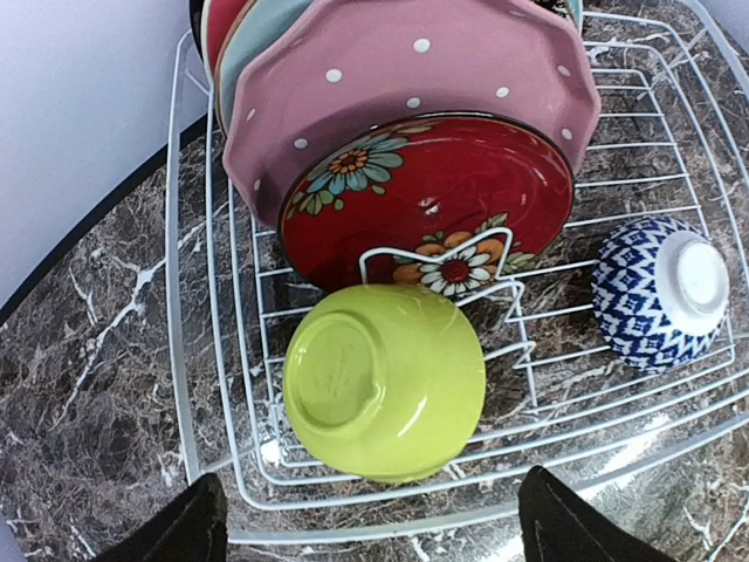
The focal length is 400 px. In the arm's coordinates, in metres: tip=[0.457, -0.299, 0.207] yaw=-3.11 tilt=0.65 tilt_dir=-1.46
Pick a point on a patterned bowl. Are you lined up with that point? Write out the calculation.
Patterned bowl: pixel (659, 278)
Spot straight below the gripper: (384, 446)
Error right in the image ≈ 0.170 m
Error up in the image ≈ 0.076 m
Image right, in the arm's axes = (cos(yaw), sin(yaw)) = (cos(-3.11), sin(-3.11)) = (-1.000, -0.032)
Image up, in the arm's axes = (-sin(yaw), cos(yaw)) = (0.032, -1.000)
Move = error right * image right + error up * image up = 0.170 * (-1.000, -0.032) + 0.076 * (0.032, -1.000) = (-0.168, -0.081) m
New position = tip + move = (0.457, -0.299) + (-0.168, -0.081) = (0.289, -0.380) m
Length of the move = sqrt((-0.168)^2 + (-0.081)^2) = 0.187 m
Lined up (within 0.02 m)? 0.187 >= 0.02, so no
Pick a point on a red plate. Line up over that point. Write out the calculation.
Red plate: pixel (423, 182)
Spot straight below the gripper: (384, 446)
Error right in the image ≈ 0.023 m
Error up in the image ≈ 0.121 m
Image right, in the arm's axes = (cos(yaw), sin(yaw)) = (cos(-3.11), sin(-3.11)) = (-1.000, -0.032)
Image up, in the arm's axes = (-sin(yaw), cos(yaw)) = (0.032, -1.000)
Move = error right * image right + error up * image up = 0.023 * (-1.000, -0.032) + 0.121 * (0.032, -1.000) = (-0.019, -0.122) m
New position = tip + move = (0.457, -0.299) + (-0.019, -0.122) = (0.438, -0.421) m
Length of the move = sqrt((-0.019)^2 + (-0.122)^2) = 0.123 m
Lined up before the move (within 0.02 m)? 0.123 >= 0.02, so no
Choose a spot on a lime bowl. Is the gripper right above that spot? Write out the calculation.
Lime bowl: pixel (386, 369)
Spot straight below the gripper: (384, 446)
Error right in the image ≈ 0.002 m
Error up in the image ≈ 0.034 m
Image right, in the arm's axes = (cos(yaw), sin(yaw)) = (cos(-3.11), sin(-3.11)) = (-1.000, -0.032)
Image up, in the arm's axes = (-sin(yaw), cos(yaw)) = (0.032, -1.000)
Move = error right * image right + error up * image up = 0.002 * (-1.000, -0.032) + 0.034 * (0.032, -1.000) = (-0.001, -0.034) m
New position = tip + move = (0.457, -0.299) + (-0.001, -0.034) = (0.456, -0.333) m
Length of the move = sqrt((-0.001)^2 + (-0.034)^2) = 0.034 m
Lined up (within 0.02 m)? 0.034 >= 0.02, so no
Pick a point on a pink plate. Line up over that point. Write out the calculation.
Pink plate: pixel (359, 64)
Spot straight below the gripper: (384, 446)
Error right in the image ≈ -0.004 m
Error up in the image ≈ 0.159 m
Image right, in the arm's axes = (cos(yaw), sin(yaw)) = (cos(-3.11), sin(-3.11)) = (-1.000, -0.032)
Image up, in the arm's axes = (-sin(yaw), cos(yaw)) = (0.032, -1.000)
Move = error right * image right + error up * image up = -0.004 * (-1.000, -0.032) + 0.159 * (0.032, -1.000) = (0.009, -0.159) m
New position = tip + move = (0.457, -0.299) + (0.009, -0.159) = (0.466, -0.458) m
Length of the move = sqrt(0.009^2 + (-0.159)^2) = 0.159 m
Lined up before the move (within 0.02 m)? 0.159 >= 0.02, so no
